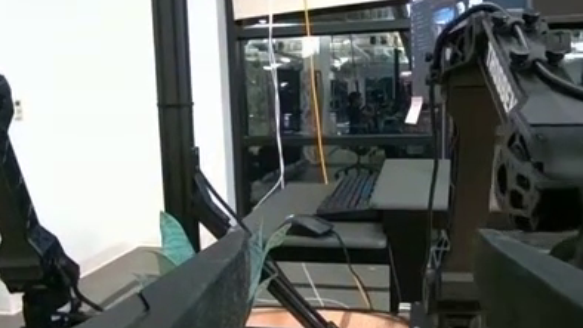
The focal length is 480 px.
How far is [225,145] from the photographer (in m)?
3.826

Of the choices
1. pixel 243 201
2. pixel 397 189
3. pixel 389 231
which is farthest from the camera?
pixel 243 201

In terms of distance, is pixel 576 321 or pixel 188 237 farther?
pixel 188 237

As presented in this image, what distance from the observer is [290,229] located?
1.033 metres

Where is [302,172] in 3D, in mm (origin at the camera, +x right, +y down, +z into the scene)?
(94, 64, 3781)

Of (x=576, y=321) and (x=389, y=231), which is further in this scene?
(x=389, y=231)

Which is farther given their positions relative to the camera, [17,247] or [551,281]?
[17,247]

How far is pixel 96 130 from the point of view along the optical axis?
295.0 cm

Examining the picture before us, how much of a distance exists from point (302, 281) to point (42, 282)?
1.628ft

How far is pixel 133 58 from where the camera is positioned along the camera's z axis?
314.6 centimetres

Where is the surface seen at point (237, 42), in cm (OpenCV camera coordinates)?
(-40.7, -93.5, 371.5)

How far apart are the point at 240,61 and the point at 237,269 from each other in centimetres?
374.9

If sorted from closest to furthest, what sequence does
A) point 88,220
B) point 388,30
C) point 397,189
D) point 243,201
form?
1. point 397,189
2. point 88,220
3. point 388,30
4. point 243,201

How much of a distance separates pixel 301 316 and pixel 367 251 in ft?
1.247

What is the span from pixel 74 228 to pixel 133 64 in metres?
1.088

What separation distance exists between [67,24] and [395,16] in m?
2.101

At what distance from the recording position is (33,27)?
2.471 meters

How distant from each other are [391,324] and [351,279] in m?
0.271

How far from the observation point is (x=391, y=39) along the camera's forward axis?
341.9 cm

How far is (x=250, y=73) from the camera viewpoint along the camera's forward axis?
3.741 meters

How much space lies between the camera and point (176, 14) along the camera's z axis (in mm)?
607

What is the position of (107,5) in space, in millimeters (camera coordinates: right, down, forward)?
(-1081, -938, 2896)

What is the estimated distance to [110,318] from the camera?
0.068 m
